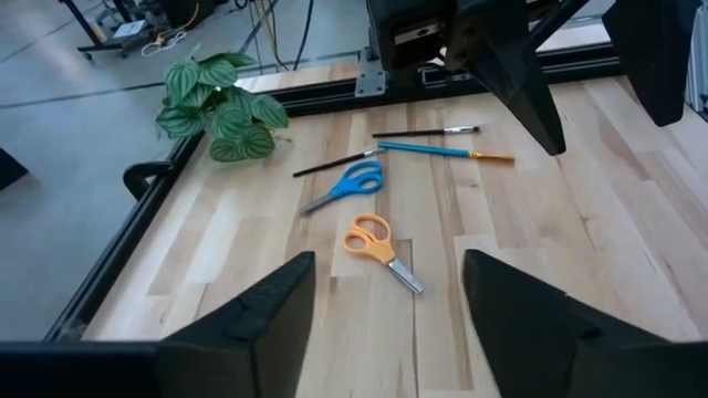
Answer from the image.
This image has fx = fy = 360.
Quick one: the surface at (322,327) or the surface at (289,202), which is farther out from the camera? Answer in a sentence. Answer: My answer is the surface at (289,202).
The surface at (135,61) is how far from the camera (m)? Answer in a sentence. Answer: That's 3.684 metres.
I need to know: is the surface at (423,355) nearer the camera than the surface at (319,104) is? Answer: Yes
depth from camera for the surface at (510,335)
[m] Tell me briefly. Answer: 0.079 metres, roughly.
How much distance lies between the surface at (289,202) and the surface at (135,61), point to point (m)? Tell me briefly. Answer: roughly 4.169 metres
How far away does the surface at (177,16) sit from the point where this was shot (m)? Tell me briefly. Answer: Roughly 3.773 metres from the viewpoint.
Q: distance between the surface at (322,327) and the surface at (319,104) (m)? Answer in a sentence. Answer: I'd say 0.385 metres.
